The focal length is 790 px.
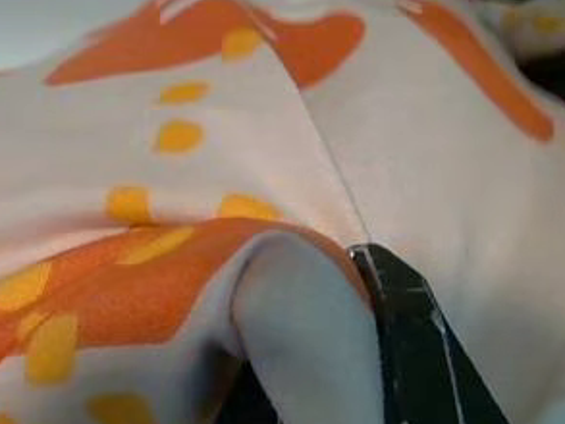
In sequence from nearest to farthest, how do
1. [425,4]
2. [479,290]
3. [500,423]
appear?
[500,423], [479,290], [425,4]

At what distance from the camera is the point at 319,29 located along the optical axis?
16.6 centimetres

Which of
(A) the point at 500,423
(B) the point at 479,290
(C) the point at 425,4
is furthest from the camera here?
(C) the point at 425,4

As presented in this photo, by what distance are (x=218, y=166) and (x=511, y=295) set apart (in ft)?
0.16

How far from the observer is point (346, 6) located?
0.585ft

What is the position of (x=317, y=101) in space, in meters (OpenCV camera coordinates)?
(0.006, -0.020, 0.140)

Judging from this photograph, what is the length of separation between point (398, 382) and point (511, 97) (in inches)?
3.89

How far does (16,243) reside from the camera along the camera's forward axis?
0.12 metres

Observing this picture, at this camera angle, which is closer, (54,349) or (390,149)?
(54,349)

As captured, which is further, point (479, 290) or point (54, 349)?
point (479, 290)

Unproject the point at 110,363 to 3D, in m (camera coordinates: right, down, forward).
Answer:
(-0.018, 0.016, 0.083)

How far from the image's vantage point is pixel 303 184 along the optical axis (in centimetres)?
11.7

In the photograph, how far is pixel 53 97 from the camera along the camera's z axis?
151 mm

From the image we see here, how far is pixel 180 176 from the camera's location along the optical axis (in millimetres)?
118

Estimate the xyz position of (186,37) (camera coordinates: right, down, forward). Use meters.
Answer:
(-0.019, -0.035, 0.158)

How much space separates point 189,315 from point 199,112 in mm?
60

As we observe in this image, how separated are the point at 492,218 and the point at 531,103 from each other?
4.6 centimetres

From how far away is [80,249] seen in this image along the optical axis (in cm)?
10.3

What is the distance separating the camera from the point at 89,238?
4.46 inches

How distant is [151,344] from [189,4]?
4.34 inches

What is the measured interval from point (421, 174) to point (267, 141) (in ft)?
0.09

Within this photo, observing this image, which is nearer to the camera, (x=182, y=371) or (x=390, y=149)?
(x=182, y=371)

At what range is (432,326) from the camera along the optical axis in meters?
0.08
